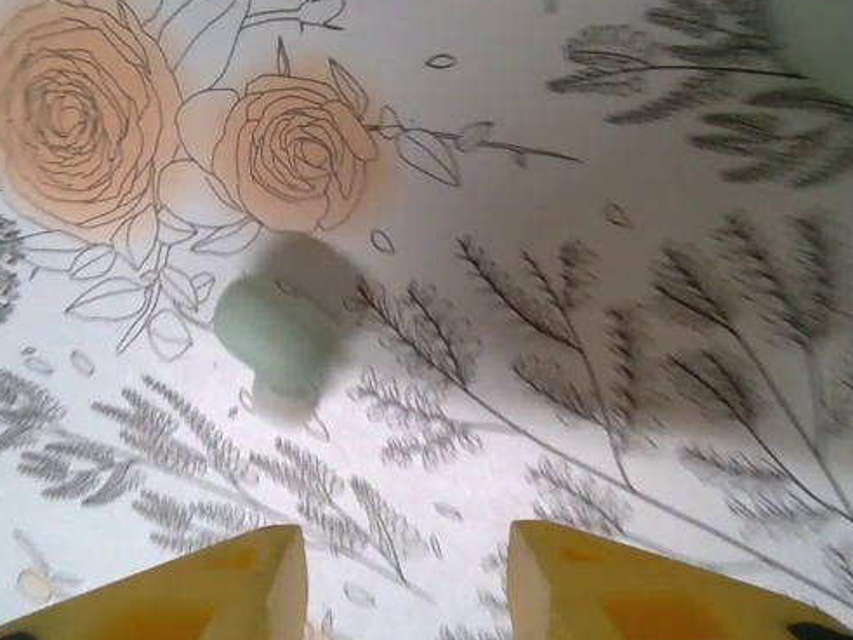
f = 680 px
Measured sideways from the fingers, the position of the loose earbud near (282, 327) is two centimetres to the left.
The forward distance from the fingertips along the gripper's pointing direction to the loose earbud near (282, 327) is three centimetres.
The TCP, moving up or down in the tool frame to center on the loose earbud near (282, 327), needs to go two centimetres up.
